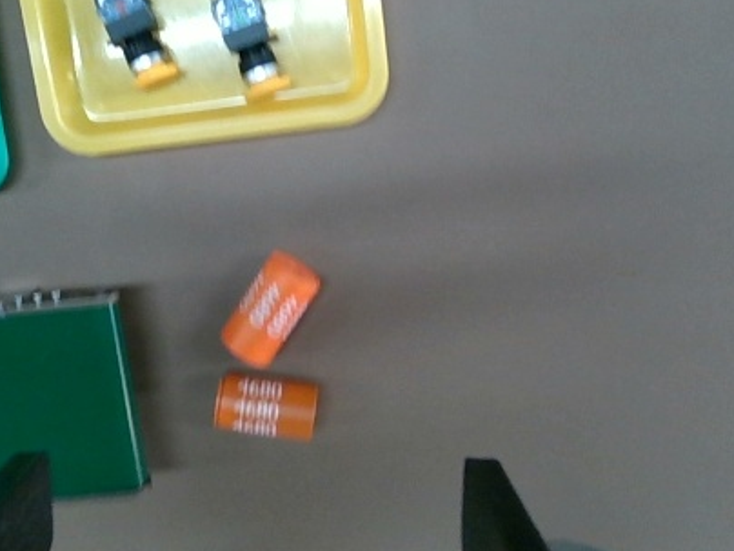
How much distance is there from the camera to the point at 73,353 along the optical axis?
1.689 ft

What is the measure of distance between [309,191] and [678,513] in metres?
0.427

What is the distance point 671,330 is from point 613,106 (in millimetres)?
193

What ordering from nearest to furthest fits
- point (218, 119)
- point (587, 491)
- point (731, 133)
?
point (218, 119) → point (731, 133) → point (587, 491)

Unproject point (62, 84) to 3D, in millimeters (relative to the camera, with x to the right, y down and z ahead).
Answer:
(-233, -146, 511)

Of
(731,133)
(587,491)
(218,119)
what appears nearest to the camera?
(218,119)

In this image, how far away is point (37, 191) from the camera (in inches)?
21.50

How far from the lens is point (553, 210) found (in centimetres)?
57.5

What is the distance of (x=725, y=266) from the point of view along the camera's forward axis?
59.5cm

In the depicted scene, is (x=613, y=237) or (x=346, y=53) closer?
(x=346, y=53)

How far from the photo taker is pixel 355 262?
0.577m

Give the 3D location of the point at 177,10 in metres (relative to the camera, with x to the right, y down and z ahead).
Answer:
(-0.146, -0.205, 0.518)

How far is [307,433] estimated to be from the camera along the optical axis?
581mm

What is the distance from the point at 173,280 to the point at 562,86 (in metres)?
0.347

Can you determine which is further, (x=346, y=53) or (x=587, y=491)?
(x=587, y=491)

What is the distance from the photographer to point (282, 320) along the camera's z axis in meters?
0.546

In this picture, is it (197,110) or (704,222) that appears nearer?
(197,110)

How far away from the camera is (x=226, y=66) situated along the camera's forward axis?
0.532 meters

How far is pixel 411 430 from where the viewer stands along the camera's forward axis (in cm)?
61.7

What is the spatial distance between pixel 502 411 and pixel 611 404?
0.092m

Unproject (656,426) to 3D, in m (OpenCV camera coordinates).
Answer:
(0.244, 0.126, 0.628)

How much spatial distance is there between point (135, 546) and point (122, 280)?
24.4 cm

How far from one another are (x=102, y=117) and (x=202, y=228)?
0.118 m
